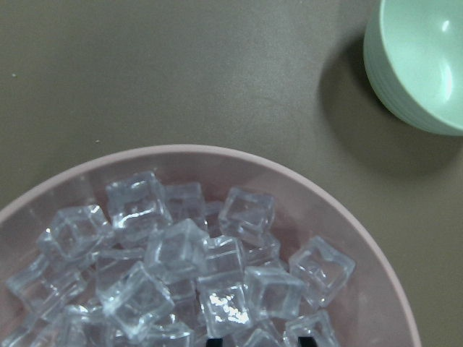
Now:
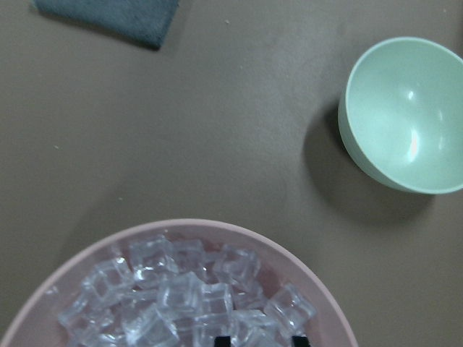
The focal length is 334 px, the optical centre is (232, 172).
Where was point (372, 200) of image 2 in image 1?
[397, 149]
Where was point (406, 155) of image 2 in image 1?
[437, 98]
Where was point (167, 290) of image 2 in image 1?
[158, 244]
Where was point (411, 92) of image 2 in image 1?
[445, 24]
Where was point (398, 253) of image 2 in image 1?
[425, 210]
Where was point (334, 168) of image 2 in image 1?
[355, 111]
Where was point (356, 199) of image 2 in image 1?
[379, 147]
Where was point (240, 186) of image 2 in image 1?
[245, 129]
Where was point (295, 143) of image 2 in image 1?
[310, 80]
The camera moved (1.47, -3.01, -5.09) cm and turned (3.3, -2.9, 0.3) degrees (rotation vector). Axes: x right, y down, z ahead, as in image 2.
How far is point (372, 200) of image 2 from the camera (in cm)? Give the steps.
In image 1: (397, 149)
Lens distortion: small
Without the rotation = (397, 149) rotated by (-3.3, 2.9, -0.3) degrees = (418, 167)
Parallax in x = 418 - 372 = 46 px
Pixels from centre = 418 - 232 = 186 px
Depth = (focal length · move right - pixels from centre · move ahead) / parallax = (334 · 1.47 - 186 · (-5.09)) / 46 = (490.98 - (-946.74)) / 46 = 1437.72 / 46 = 31.3 cm
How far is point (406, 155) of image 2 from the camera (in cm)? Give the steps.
In image 1: (437, 98)
Lens distortion: small
Without the rotation = (437, 98) rotated by (-3.3, 2.9, -0.3) degrees = (458, 115)
Parallax in x = 458 - 406 = 52 px
Pixels from centre = 458 - 232 = 226 px
Depth = (focal length · move right - pixels from centre · move ahead) / parallax = (334 · 1.47 - 226 · (-5.09)) / 52 = (490.98 - (-1150.34)) / 52 = 1641.32 / 52 = 31.6 cm
